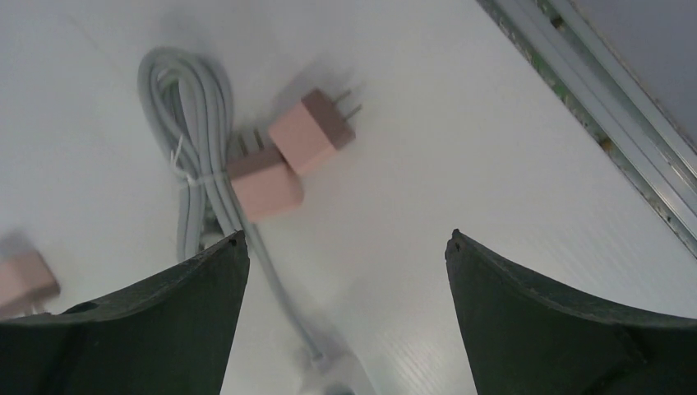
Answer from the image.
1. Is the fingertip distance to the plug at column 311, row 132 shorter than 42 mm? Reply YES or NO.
NO
